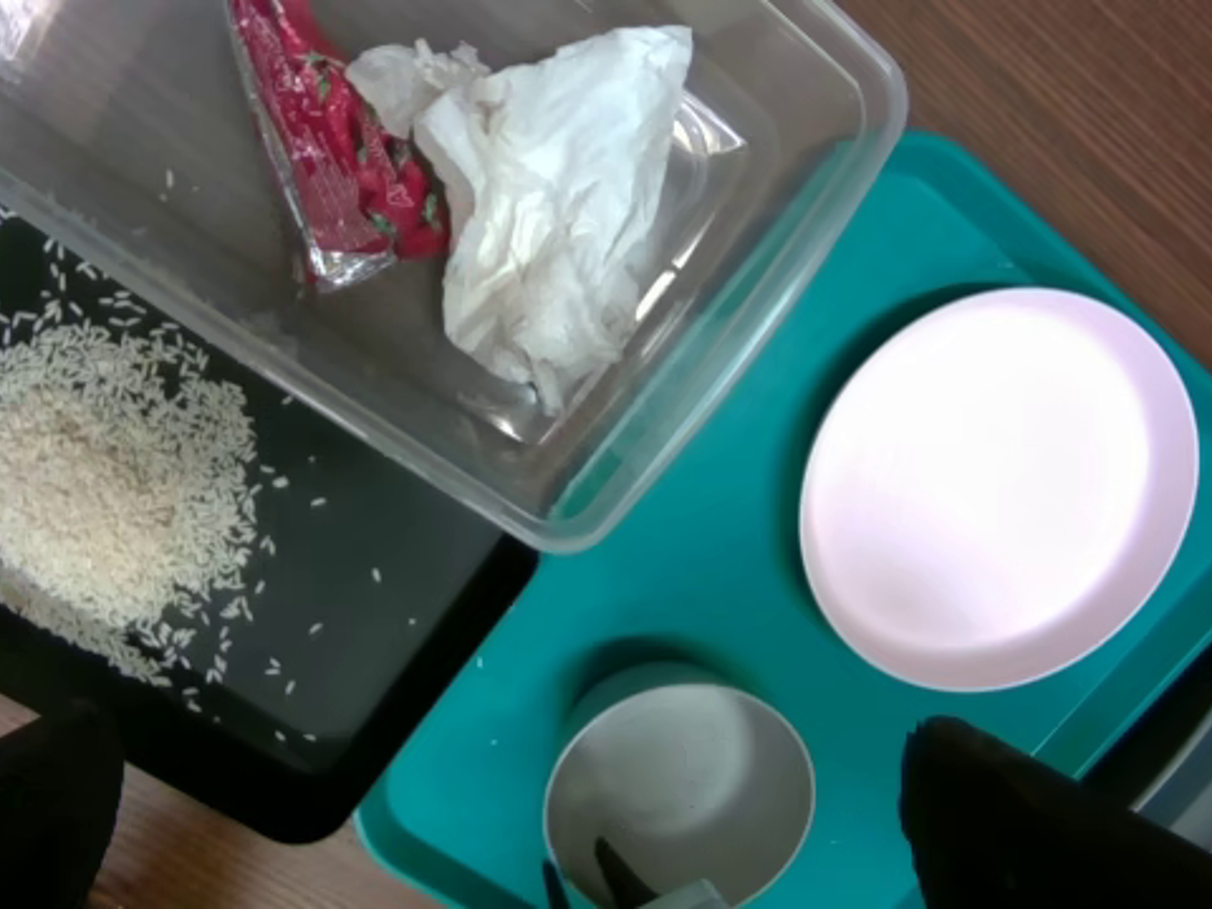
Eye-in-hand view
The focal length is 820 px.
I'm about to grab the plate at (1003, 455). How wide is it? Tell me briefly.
Approximately 18.9 cm.
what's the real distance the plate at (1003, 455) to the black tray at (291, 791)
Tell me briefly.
Around 37.0 cm.
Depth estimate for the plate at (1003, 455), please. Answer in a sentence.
That's 38.1 cm.
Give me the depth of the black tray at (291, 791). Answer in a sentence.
It's roughly 38.6 cm from the lens.
